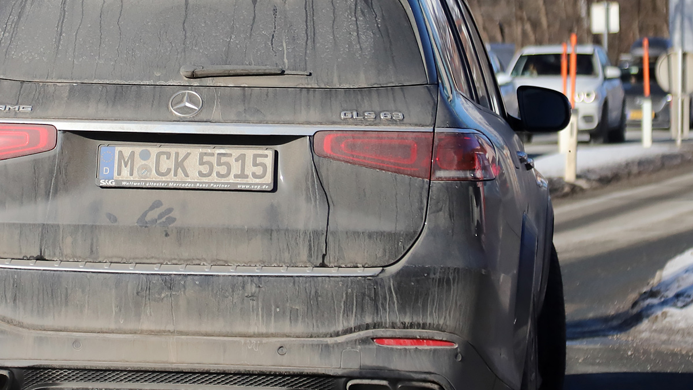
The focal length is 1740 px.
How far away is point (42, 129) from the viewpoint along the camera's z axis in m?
4.77

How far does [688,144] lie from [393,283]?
26.5 meters

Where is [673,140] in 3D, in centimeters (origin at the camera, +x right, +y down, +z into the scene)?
(598, -101, 3250)

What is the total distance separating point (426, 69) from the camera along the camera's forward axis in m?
4.90

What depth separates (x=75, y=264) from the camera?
186 inches

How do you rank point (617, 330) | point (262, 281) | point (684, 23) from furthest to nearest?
1. point (684, 23)
2. point (617, 330)
3. point (262, 281)

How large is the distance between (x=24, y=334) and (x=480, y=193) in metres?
1.31

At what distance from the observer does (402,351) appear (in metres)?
4.71

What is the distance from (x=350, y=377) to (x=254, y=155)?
2.15 feet

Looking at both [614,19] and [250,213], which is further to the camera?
[614,19]

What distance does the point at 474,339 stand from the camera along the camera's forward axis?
4.79m

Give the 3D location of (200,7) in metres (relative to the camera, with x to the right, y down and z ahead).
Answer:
(-0.42, -0.54, 4.95)

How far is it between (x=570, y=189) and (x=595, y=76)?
9.80 meters

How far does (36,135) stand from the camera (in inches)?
188

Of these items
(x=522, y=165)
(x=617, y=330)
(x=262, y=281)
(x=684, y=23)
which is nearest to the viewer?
(x=262, y=281)

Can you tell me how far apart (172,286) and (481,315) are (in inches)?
33.5

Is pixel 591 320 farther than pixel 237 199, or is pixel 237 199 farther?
pixel 591 320

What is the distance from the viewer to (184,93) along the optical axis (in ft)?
15.7

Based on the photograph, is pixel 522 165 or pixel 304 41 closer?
pixel 304 41

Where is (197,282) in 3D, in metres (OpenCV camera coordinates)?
(-0.40, 0.24, 4.69)

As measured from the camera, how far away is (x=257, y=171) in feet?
15.5

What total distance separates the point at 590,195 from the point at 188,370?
17.8 m

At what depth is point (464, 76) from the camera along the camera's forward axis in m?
5.52
